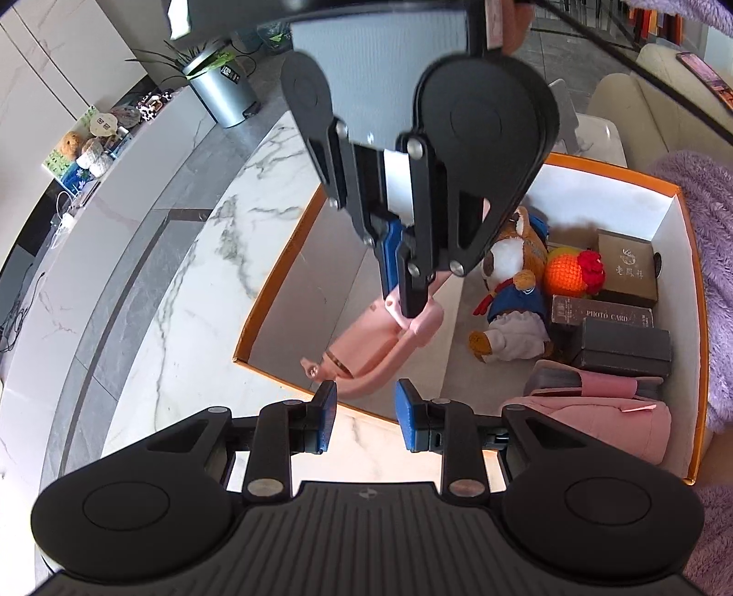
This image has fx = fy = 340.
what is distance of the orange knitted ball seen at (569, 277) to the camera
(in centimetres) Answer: 21cm
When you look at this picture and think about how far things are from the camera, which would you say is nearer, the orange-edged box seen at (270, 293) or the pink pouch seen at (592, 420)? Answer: the pink pouch
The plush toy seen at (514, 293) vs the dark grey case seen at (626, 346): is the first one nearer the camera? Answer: no
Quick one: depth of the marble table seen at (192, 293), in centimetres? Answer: 38cm
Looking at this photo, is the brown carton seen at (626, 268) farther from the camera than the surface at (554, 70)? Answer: no
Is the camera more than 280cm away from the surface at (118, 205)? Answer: no
